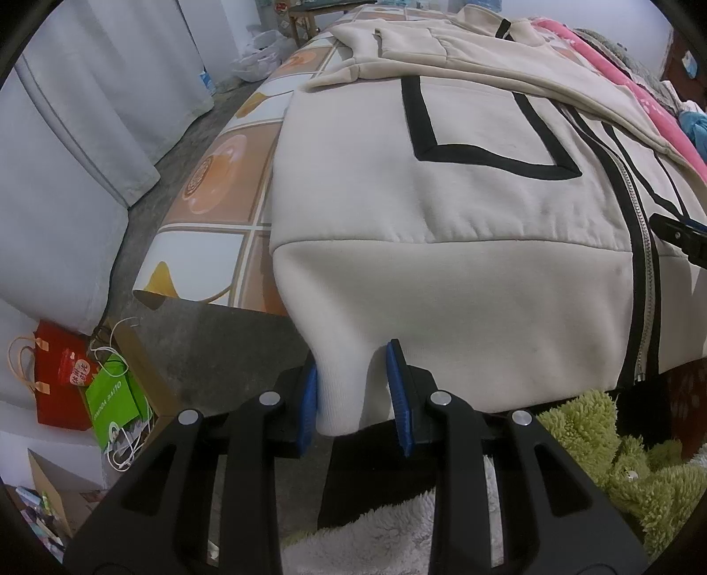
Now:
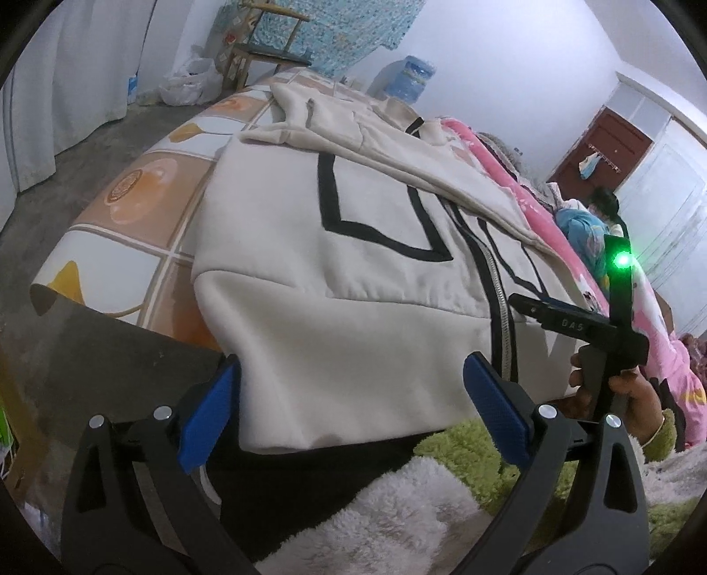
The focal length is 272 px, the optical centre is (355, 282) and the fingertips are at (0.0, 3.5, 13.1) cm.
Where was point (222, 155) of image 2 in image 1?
[286, 112]
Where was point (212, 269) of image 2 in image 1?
[285, 243]
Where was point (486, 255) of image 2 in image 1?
[619, 167]
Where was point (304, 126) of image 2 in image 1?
[375, 56]
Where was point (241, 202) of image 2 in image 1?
[315, 154]
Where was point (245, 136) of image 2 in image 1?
[309, 85]
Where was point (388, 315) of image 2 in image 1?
[503, 256]
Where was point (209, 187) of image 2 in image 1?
[277, 150]
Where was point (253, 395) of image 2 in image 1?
[334, 376]
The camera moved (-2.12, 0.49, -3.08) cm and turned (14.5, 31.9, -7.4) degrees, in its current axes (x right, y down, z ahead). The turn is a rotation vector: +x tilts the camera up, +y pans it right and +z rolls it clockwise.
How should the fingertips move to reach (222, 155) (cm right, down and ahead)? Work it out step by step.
In image 1: (286, 112)
Lens distortion: too large to triangulate
Depth ≈ 17.2 cm
Right of the camera ≈ -10.1 cm
Down from the camera ≈ -9.6 cm
From the fingertips = (right, down, depth) - fingertips = (-10.1, -9.6, 17.2) - (0.0, 3.5, 13.1) = (-10.1, -13.1, 4.1) cm
If I closed now, would that point be between the fingertips? no
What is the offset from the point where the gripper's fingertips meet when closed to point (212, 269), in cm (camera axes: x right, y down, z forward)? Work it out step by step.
In image 1: (285, 243)
Lens distortion: too large to triangulate
Depth ≈ 12.3 cm
Right of the camera ≈ -7.2 cm
Down from the camera ≈ -0.6 cm
From the fingertips = (right, down, depth) - fingertips = (-7.2, -0.6, 12.3) - (0.0, 3.5, 13.1) = (-7.2, -4.1, -0.8) cm
If I closed now, would that point be between the fingertips? no
